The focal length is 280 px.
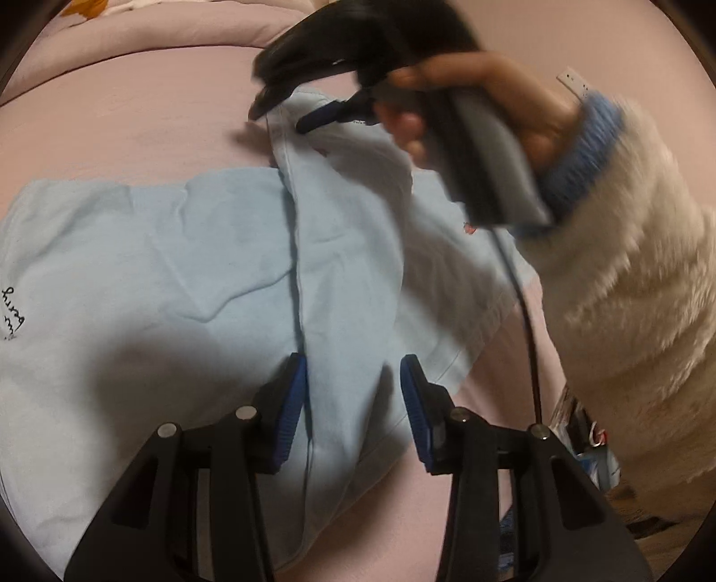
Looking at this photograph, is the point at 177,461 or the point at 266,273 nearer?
the point at 177,461

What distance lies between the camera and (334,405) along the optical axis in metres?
0.11

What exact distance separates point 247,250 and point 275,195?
0.151 ft

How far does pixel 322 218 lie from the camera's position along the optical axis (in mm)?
149

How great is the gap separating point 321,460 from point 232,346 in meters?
0.06

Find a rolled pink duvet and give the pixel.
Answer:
(148, 27)

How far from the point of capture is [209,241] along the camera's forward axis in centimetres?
11.7

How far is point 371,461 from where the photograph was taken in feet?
0.34

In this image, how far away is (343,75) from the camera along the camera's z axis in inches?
13.49

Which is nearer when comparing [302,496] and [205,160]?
[302,496]

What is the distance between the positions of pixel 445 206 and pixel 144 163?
25.1cm

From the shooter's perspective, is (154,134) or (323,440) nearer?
(323,440)

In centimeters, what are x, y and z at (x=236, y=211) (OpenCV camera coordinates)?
(-6.7, -4.2, 13.3)

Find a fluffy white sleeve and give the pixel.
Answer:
(627, 291)

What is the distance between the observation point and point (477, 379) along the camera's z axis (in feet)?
0.52

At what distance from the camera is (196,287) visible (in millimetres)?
104

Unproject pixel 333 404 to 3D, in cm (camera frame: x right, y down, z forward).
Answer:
(-1.2, 4.8, 10.7)

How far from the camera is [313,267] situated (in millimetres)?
134

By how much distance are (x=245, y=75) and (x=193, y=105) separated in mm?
113

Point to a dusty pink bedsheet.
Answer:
(134, 117)
